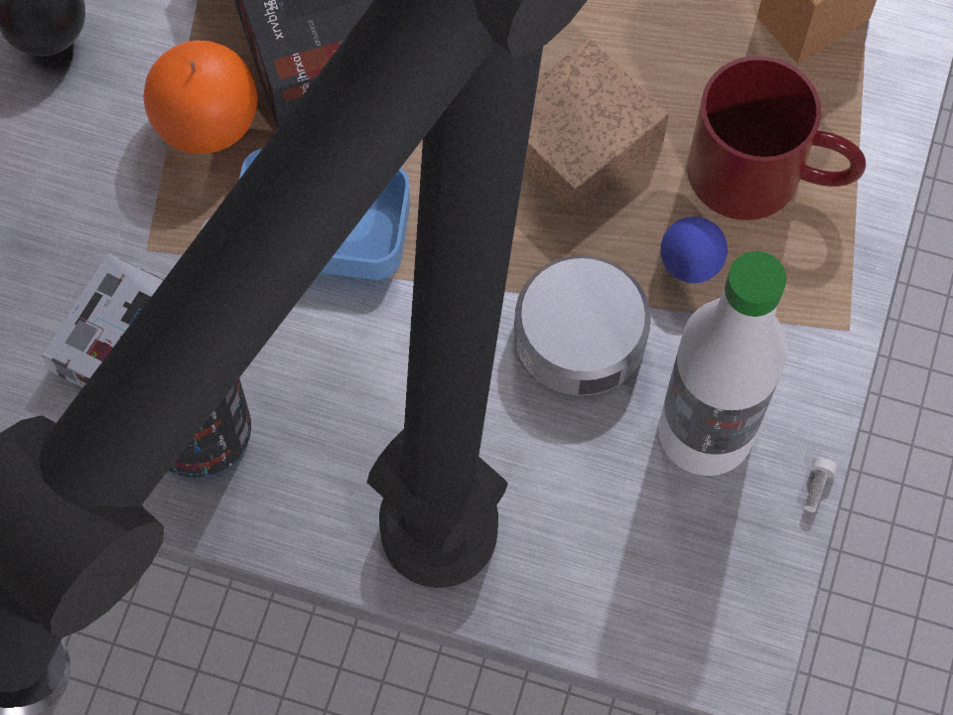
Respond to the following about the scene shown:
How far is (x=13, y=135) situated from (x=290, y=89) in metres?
0.199

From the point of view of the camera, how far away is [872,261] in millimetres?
1273

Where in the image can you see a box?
(589, 127)

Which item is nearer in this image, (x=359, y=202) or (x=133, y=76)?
(x=359, y=202)

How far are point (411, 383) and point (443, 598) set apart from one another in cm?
25.4

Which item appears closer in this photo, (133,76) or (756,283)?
(756,283)

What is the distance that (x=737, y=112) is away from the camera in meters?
1.296

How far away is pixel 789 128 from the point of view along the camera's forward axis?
1286 millimetres

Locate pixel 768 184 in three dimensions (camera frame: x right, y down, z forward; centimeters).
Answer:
(18.5, -11.0, 123.7)

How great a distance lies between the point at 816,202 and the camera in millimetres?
1289

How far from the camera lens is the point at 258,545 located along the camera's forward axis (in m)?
1.197

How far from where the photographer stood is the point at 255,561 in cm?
119.4

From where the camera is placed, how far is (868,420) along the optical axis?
200.1 centimetres

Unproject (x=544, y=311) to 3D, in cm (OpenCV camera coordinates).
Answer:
(4.2, -2.9, 121.9)

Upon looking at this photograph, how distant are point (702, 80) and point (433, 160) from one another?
58.7 cm

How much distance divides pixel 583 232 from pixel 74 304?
330mm

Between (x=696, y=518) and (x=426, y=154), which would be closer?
(x=426, y=154)

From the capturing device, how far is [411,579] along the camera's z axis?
1182mm
